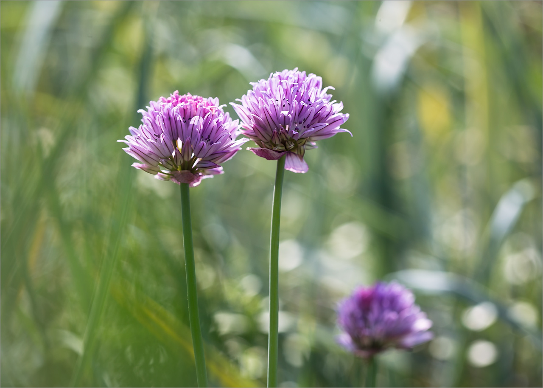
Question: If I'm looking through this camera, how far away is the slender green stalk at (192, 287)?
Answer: About 0.194m.

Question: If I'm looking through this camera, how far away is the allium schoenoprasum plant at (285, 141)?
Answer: About 0.215m.

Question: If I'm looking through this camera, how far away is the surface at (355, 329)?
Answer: About 0.281m.

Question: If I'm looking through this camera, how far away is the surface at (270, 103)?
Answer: About 0.211m.

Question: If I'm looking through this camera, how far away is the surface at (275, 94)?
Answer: About 0.213m.

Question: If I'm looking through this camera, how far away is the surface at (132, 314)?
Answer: About 0.242m.

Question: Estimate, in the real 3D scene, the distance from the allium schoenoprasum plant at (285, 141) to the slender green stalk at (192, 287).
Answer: About 0.050m.

